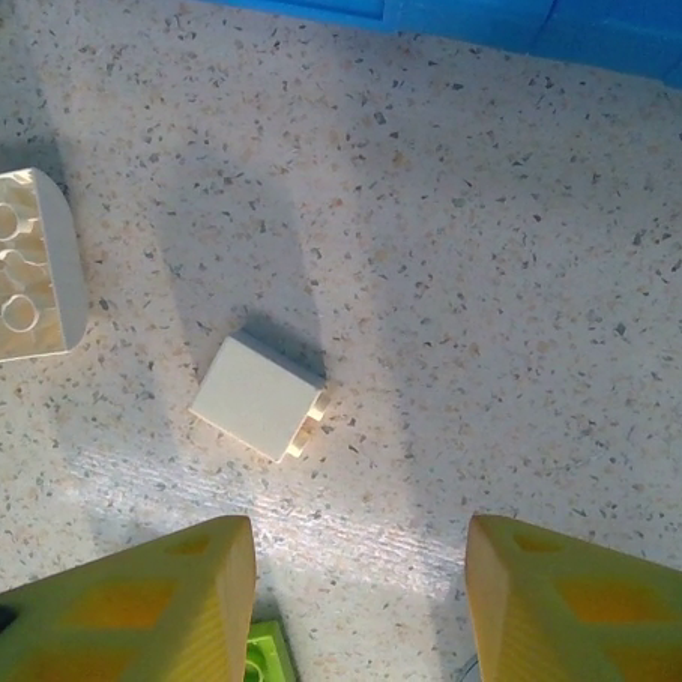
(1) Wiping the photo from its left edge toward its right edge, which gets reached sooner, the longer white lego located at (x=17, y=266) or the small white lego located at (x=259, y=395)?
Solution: the longer white lego
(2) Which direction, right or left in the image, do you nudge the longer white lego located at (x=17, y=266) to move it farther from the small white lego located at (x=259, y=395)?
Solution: left
